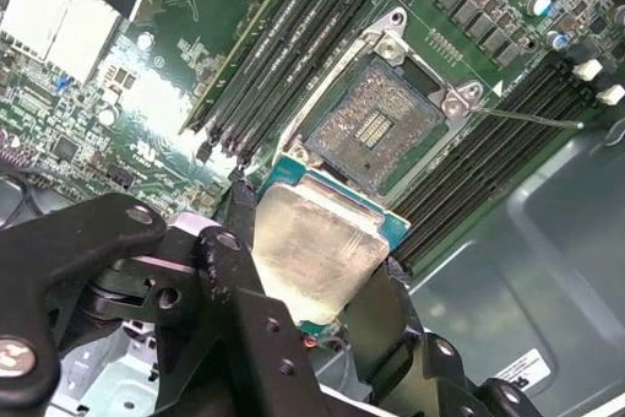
### Give me the width of the whole dark socket, please.
(A) 0.02 m (B) 0.04 m (C) 0.06 m
C

### Who's farther from the camera here, the whole dark socket or the cpu?
(A) the whole dark socket (B) the cpu
A

